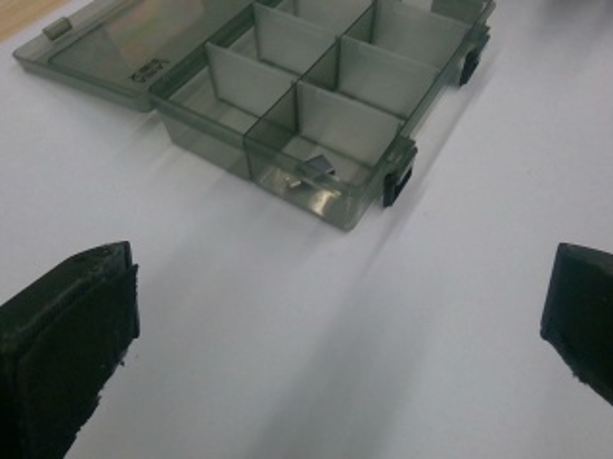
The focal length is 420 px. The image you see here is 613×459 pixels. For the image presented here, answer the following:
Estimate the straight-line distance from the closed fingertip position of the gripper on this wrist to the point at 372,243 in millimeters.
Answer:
112

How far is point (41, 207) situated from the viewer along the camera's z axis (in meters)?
0.232

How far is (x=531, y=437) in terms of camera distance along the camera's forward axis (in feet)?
0.577

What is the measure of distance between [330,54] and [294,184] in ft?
0.287

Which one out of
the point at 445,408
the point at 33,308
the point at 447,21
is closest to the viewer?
the point at 33,308

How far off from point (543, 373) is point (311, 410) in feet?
0.351

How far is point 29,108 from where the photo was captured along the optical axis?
0.272 meters

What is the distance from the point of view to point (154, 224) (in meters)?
0.227

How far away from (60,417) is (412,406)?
15.4 cm

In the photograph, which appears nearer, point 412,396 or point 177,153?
point 412,396

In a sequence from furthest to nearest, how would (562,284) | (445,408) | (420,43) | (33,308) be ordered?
(420,43) → (445,408) → (562,284) → (33,308)

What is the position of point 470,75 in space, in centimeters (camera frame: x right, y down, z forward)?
(11.0, -10.4, 27.9)

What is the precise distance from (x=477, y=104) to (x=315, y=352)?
19.9 centimetres

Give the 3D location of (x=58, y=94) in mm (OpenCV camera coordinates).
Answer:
(-168, -92, 279)

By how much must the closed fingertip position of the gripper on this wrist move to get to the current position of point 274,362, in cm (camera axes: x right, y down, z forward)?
(-2.3, 5.3, 7.6)

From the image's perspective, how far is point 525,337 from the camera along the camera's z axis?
19.8 centimetres

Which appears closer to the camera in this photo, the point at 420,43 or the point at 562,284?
the point at 562,284

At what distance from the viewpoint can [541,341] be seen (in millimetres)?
197

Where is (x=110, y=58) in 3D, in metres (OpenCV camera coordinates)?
(-0.141, -0.123, 0.295)

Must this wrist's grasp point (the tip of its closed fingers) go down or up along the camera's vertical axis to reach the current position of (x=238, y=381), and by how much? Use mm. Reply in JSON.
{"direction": "down", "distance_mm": 61}

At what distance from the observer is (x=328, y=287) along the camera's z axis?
0.209m

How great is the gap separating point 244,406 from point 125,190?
13.9cm

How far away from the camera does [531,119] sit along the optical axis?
0.893 feet

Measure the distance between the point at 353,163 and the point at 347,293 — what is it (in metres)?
0.081

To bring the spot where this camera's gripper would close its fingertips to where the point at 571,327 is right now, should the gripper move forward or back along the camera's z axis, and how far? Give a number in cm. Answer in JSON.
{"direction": "back", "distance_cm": 2.9}

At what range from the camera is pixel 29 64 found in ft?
0.930

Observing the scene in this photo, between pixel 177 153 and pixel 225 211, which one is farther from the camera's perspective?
pixel 177 153
